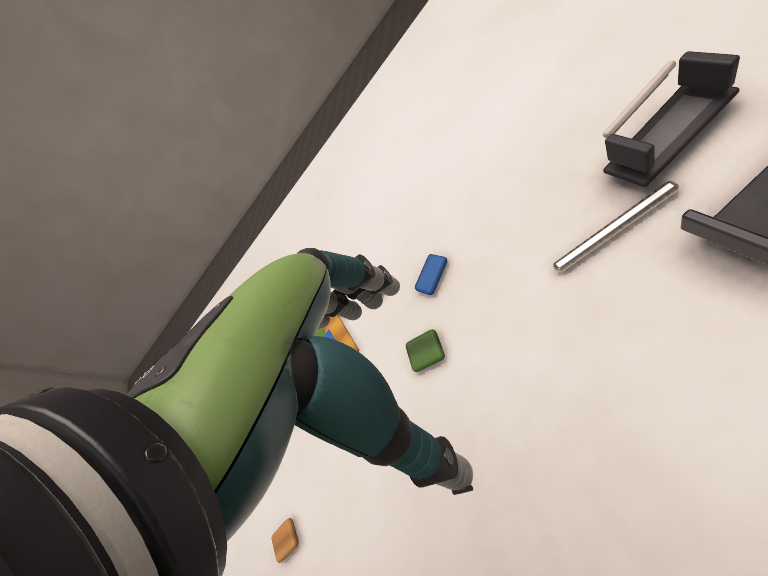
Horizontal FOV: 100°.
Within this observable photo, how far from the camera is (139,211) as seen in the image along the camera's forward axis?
2510 millimetres

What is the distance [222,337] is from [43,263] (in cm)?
341.7

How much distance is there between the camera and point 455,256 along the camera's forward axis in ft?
1.561

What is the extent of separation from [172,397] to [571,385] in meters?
0.363

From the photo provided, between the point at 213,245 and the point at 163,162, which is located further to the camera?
the point at 213,245

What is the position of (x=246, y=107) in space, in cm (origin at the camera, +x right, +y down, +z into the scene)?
(-104.5, -137.2, 245.3)

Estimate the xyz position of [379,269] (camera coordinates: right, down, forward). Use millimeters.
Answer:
(-3, -11, 200)

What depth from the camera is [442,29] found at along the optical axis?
69.7 cm

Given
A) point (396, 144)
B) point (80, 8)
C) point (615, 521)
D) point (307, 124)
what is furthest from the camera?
point (307, 124)

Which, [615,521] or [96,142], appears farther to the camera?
[96,142]

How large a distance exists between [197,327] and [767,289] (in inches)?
16.40

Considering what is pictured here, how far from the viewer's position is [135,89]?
6.913 feet

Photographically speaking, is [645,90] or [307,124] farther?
[307,124]

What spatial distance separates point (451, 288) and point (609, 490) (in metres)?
0.271

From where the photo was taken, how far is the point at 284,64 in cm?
241.2

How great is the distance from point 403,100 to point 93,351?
3.681 m

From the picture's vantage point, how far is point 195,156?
2.478m

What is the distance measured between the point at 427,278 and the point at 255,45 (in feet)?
8.684

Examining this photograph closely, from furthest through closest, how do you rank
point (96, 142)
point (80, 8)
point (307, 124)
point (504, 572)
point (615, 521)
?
point (307, 124) → point (96, 142) → point (80, 8) → point (504, 572) → point (615, 521)

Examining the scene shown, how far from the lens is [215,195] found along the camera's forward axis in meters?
2.705

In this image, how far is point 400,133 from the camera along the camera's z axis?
0.662 metres

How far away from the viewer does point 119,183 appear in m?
2.350

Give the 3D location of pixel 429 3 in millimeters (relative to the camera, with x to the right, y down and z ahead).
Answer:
(108, -676, 767)
